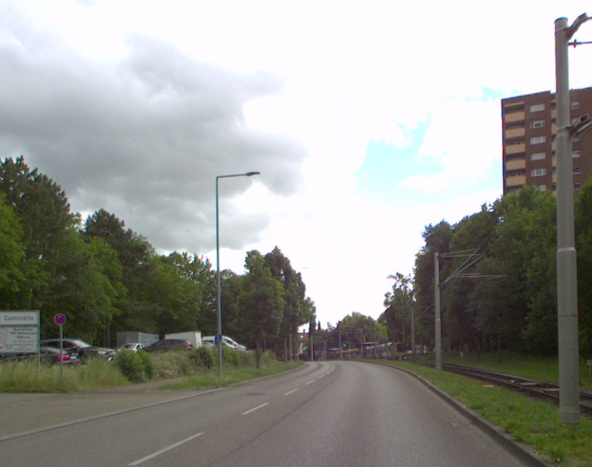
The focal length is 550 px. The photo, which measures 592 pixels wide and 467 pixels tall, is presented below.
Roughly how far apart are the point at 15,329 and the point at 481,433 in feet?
64.9

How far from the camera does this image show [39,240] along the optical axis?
44.8 m

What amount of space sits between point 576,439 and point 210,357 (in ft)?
109

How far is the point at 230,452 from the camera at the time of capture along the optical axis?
8.09 metres

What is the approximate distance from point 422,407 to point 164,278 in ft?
205

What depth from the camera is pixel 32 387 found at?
2111 centimetres

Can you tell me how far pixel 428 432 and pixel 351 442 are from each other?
5.66 feet

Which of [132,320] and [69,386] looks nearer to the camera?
[69,386]

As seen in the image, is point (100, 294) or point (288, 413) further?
point (100, 294)

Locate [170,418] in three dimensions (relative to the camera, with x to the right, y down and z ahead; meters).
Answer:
(-2.97, 4.32, 12.73)

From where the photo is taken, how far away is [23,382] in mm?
21457

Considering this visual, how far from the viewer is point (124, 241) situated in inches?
2523

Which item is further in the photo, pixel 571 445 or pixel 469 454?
pixel 469 454

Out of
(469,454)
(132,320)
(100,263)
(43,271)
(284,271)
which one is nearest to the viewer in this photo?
(469,454)

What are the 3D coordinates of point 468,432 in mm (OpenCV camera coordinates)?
(3152, 3514, 9365)

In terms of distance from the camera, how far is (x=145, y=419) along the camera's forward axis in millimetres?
12709

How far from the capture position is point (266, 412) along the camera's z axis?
44.1ft

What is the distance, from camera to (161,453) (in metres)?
8.12

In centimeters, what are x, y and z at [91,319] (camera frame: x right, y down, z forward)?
(-2065, 875, 5712)

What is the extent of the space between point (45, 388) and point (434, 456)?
18184 millimetres

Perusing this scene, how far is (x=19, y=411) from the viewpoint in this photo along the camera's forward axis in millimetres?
14940

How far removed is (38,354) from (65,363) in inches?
43.1

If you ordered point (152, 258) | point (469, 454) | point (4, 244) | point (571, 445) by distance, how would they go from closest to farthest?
point (571, 445) → point (469, 454) → point (4, 244) → point (152, 258)
